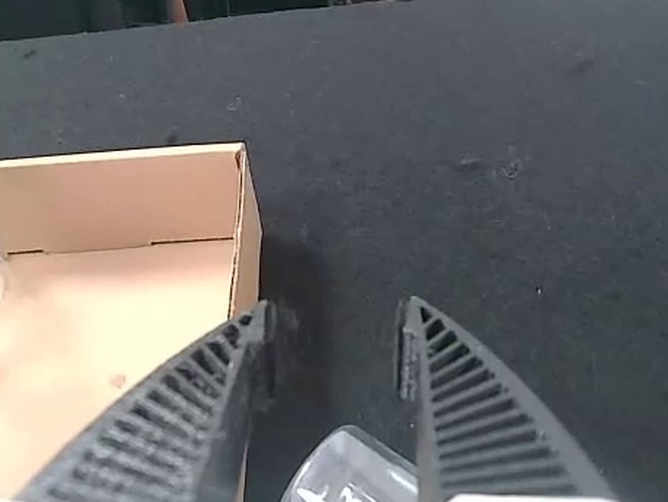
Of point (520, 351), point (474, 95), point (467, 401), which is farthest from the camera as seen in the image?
point (474, 95)

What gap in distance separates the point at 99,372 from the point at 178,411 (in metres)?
0.169

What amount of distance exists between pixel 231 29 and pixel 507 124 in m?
0.198

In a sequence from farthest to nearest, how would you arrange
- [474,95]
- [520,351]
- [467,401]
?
[474,95] > [520,351] > [467,401]

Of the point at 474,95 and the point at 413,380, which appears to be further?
the point at 474,95

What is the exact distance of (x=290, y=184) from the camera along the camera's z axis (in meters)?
0.318

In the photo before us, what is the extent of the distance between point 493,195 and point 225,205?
12.2 cm

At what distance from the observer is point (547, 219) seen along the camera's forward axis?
288 mm

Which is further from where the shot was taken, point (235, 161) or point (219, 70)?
point (219, 70)

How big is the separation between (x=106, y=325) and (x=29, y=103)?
0.189m

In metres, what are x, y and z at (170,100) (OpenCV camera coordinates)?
(-0.095, -0.087, 0.376)

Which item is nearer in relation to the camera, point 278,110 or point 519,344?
point 519,344

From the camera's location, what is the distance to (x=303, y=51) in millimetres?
398

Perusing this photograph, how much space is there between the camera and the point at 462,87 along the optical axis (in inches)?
14.13

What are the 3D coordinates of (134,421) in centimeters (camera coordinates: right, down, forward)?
(-3.0, 2.5, 9.9)

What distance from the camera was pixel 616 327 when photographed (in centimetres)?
25.0

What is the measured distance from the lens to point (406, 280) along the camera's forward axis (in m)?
0.273

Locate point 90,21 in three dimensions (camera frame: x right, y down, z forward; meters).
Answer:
(-0.275, -0.259, 0.724)

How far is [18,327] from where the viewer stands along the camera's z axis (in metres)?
0.273

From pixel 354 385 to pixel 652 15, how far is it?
301 mm

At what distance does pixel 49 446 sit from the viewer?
0.237m

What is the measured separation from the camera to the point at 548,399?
0.765 ft

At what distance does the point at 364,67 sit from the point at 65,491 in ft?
1.083
